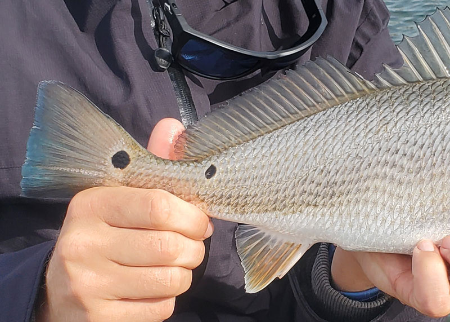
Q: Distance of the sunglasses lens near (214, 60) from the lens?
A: 41.7 cm
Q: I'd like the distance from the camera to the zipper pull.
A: 40.8 cm
